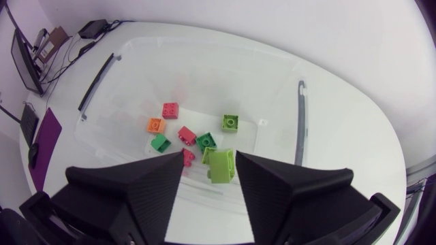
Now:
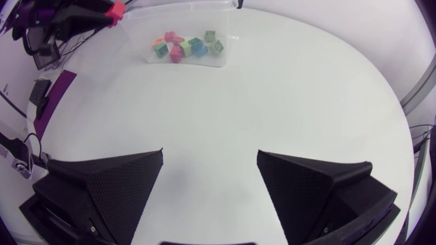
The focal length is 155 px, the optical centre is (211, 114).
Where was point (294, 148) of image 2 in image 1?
out of view
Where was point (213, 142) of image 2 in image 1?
out of view
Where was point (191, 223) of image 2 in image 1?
out of view
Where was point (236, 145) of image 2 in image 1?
out of view
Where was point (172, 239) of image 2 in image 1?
out of view
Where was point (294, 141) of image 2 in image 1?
out of view
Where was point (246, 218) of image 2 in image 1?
out of view
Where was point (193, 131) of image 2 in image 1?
out of view
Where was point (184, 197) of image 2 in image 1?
out of view
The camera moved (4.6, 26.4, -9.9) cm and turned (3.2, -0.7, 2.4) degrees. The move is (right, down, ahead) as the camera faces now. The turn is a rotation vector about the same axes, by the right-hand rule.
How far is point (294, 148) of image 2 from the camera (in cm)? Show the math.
Same point in image 1: out of view, so can't triangulate
Depth ≈ 25.3 cm
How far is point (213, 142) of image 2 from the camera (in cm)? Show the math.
Same point in image 1: out of view, so can't triangulate
Depth ≈ 27.6 cm
